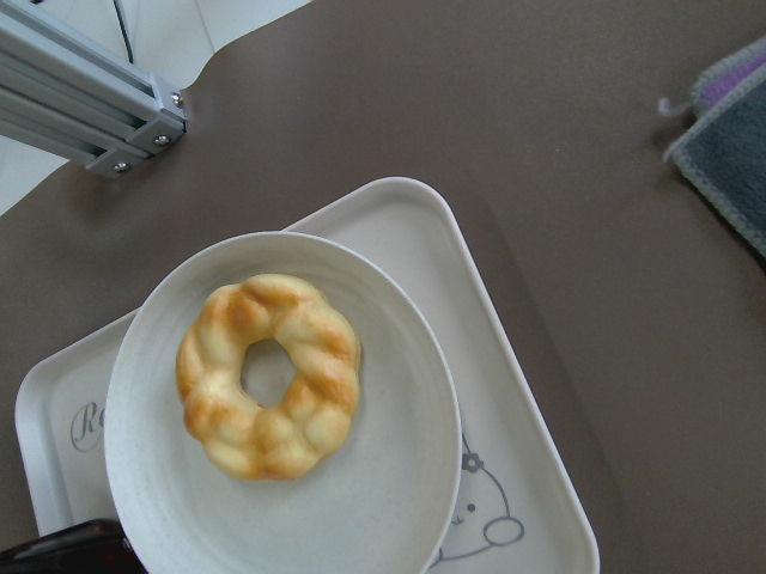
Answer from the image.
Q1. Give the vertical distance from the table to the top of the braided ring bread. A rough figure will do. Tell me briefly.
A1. Its top is 4 centimetres up.

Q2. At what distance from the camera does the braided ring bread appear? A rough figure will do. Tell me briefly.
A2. The braided ring bread sits about 26 centimetres away.

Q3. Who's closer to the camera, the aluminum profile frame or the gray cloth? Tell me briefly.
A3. Looks like the gray cloth.

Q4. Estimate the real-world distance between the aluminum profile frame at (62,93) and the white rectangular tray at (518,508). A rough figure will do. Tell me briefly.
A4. It's about 30 centimetres.

